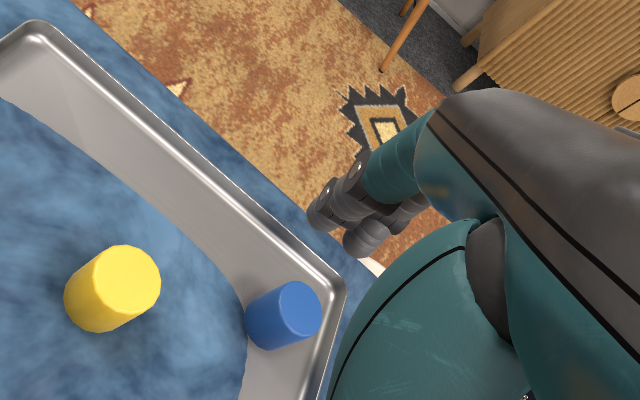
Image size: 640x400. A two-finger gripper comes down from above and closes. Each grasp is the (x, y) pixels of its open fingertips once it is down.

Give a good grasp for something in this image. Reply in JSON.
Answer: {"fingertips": [[71, 250], [134, 339]]}

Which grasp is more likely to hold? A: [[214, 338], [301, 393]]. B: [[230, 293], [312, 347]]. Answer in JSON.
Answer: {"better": "B", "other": "slips"}

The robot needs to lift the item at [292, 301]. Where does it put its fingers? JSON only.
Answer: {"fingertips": [[256, 280], [289, 361]]}

